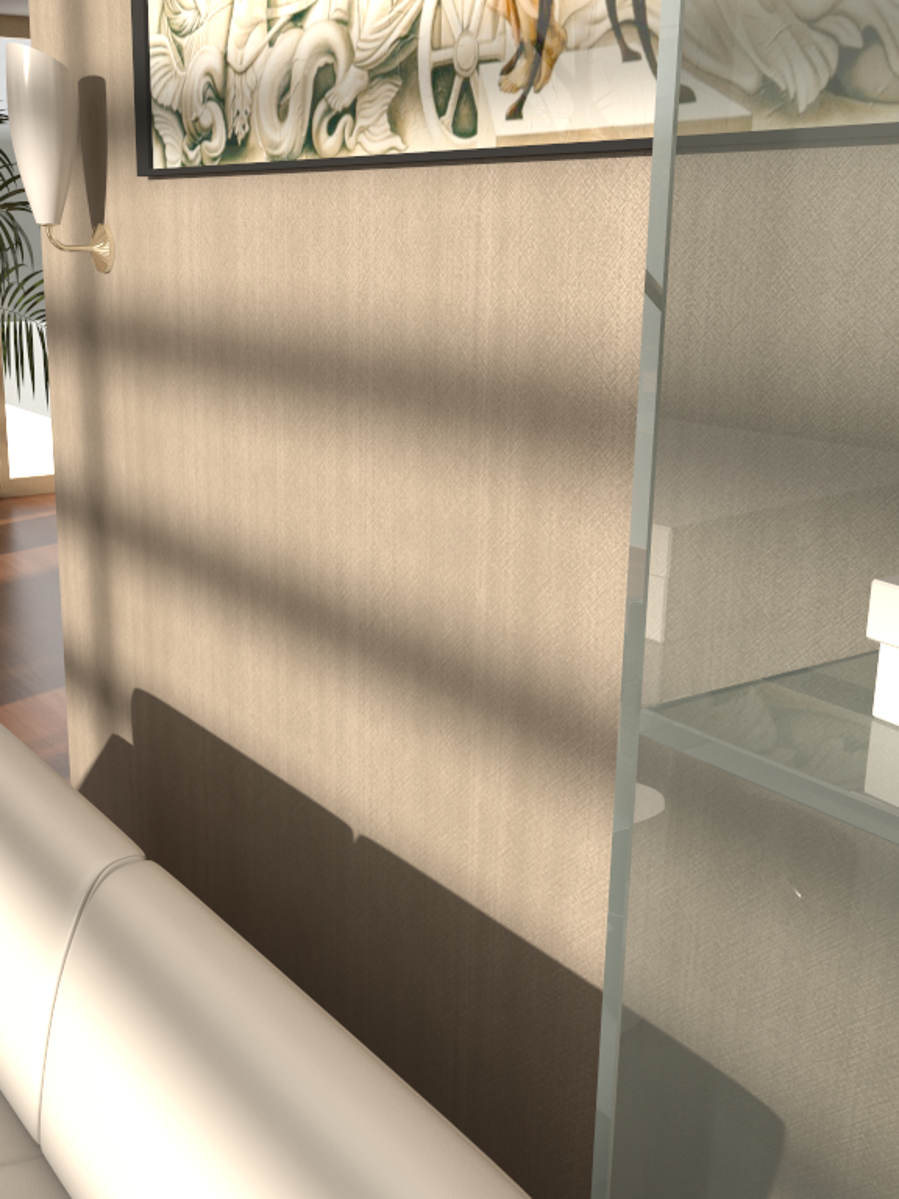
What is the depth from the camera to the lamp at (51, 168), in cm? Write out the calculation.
Edges: (45, 53), (99, 271)
True size across the view ~ 36.5 cm
Size in the image = sqrt((99 - 45)**2 + (271 - 53)**2) = 225 px
Focal length ~ 1380 px
Depth = focal length * true size / size in the image = 1380 * 36.5 / 225 = 223.9 cm
